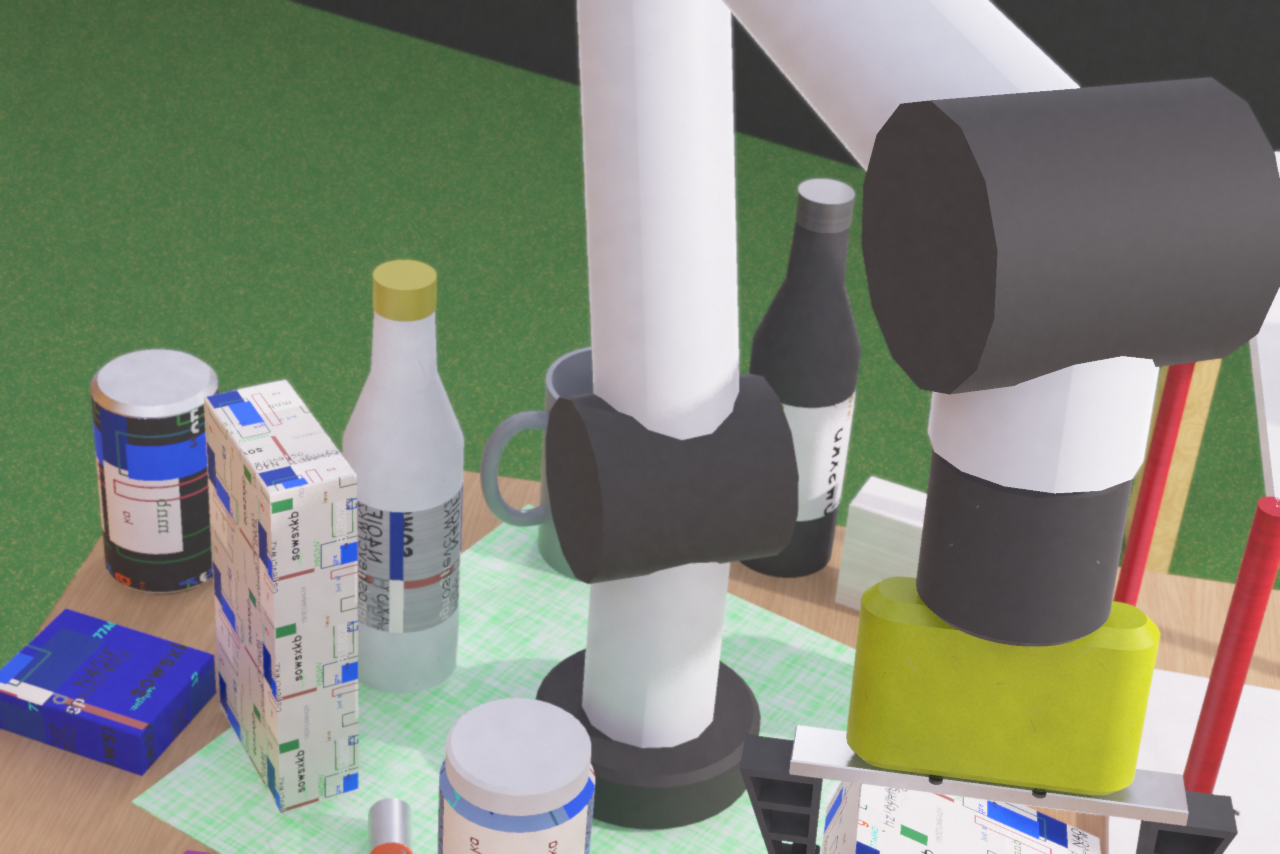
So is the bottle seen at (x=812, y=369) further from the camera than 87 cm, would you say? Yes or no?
yes
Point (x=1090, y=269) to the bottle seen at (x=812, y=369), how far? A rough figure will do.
roughly 54 cm
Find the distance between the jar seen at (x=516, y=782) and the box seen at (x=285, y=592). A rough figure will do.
roughly 15 cm
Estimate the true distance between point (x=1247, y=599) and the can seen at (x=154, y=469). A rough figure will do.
roughly 59 cm
